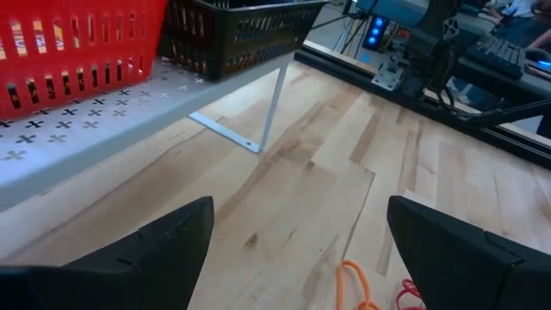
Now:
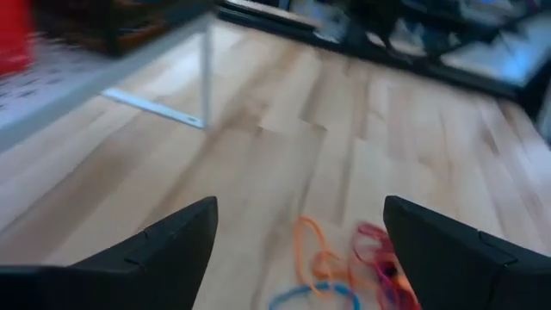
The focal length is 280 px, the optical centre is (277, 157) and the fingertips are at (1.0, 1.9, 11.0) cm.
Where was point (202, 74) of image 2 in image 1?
[270, 105]
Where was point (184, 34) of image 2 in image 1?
[268, 67]
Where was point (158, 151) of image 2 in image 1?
[215, 168]
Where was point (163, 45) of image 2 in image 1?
[251, 75]
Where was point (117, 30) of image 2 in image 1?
[228, 58]
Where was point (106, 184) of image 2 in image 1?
[164, 193]
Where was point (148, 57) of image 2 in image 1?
[239, 83]
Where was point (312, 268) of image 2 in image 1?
out of view
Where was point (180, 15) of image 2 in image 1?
[272, 52]
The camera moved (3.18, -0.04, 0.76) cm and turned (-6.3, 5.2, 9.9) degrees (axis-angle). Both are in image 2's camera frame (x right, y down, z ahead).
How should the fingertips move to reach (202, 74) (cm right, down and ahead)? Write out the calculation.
Same point in image 1: (270, 105)
Lens distortion: small
With the camera's turn undone = (270, 105) rotated by (6.3, -5.2, -9.9) degrees = (232, 76)
Shift in x = 232 - 202 = 30 px
Pixels from centre = 232 - 277 = -45 px
Depth = (focal length × move right - pixels from centre × move ahead) / shift = (280 × 3.18 - (-45) × 0.76) / 30 = (890.4 - (-34.2)) / 30 = 924.6 / 30 = 30.8 cm
Right of the camera = (x - centre x) × depth / focal length = (202 - 277) × 30.8 / 280 = -8.2 cm
Down from the camera = (y - centre y) × depth / focal length = (74 - 157) × 30.8 / 280 = -9.1 cm
From the fingertips = (right, down, depth) - fingertips = (-8.2, -9.1, 30.8) - (1.0, 1.9, 11.0) = (-9.2, -11.0, 19.8) cm
Between the fingers? no
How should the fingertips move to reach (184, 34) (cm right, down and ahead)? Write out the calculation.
Same point in image 1: (268, 67)
Lens distortion: small
With the camera's turn undone = (268, 67) rotated by (6.3, -5.2, -9.9) degrees = (223, 36)
Shift in x = 223 - 184 = 39 px
Pixels from centre = 223 - 277 = -54 px
Depth = (focal length × move right - pixels from centre × move ahead) / shift = (280 × 3.18 - (-54) × 0.76) / 39 = (890.4 - (-41.04)) / 39 = 931.44 / 39 = 23.9 cm
Right of the camera ≈ -8.0 cm
Down from the camera ≈ -10.7 cm
From the fingertips = (right, down, depth) - fingertips = (-8.0, -10.7, 23.9) - (1.0, 1.9, 11.0) = (-9.0, -12.6, 12.9) cm
Between the fingers? no
